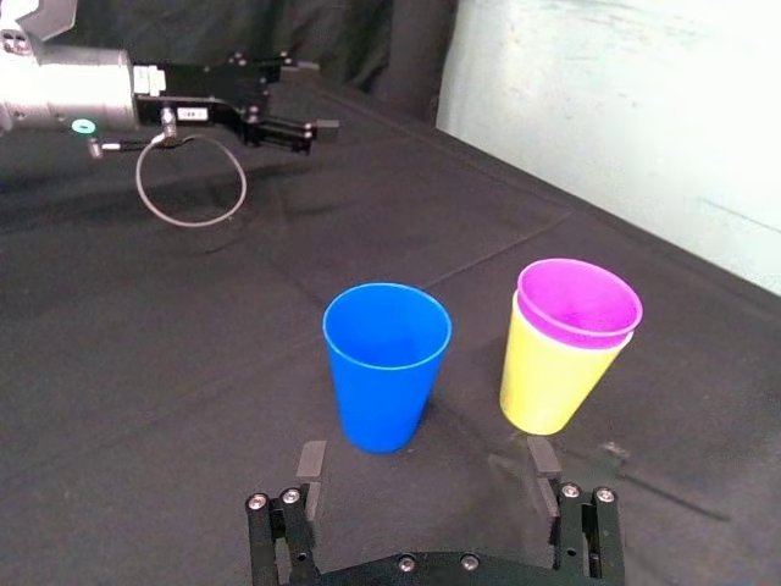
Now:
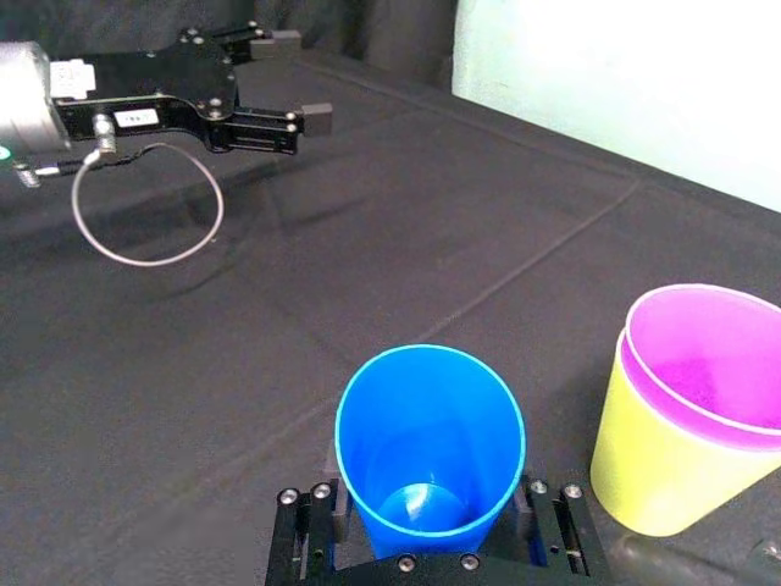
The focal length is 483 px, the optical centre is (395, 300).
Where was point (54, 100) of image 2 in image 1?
[135, 94]
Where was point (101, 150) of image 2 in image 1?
[166, 134]
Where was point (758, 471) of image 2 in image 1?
[587, 367]
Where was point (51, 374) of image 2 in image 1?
[101, 300]
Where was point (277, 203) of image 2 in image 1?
[282, 196]
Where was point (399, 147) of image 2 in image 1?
[386, 164]
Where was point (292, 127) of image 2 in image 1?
[308, 134]
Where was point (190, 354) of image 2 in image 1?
[211, 297]
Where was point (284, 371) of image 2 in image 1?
[284, 315]
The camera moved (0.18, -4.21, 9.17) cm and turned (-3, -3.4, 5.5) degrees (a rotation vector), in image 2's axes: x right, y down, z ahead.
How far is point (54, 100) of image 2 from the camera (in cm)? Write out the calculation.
Same point in image 1: (135, 94)
Lens distortion: small
Corrected for the turn = (135, 94) rotated by (3, 3.4, -5.5) degrees = (146, 95)
Disparity in x = 146 - 54 = 92 px
Pixels from centre = 146 - 395 = -249 px
Depth = (focal length * move right - pixels from centre * move ahead) / disparity = (483 * 0.18 - (-249) * 9.17) / 92 = (86.94 - (-2283.33)) / 92 = 2370.27 / 92 = 25.8 cm
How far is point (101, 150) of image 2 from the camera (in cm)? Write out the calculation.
Same point in image 1: (166, 134)
Lens distortion: small
Corrected for the turn = (166, 134) rotated by (3, 3.4, -5.5) degrees = (181, 132)
Disparity in x = 181 - 101 = 80 px
Pixels from centre = 181 - 395 = -214 px
Depth = (focal length * move right - pixels from centre * move ahead) / disparity = (483 * 0.18 - (-214) * 9.17) / 80 = (86.94 - (-1962.38)) / 80 = 2049.32 / 80 = 25.6 cm
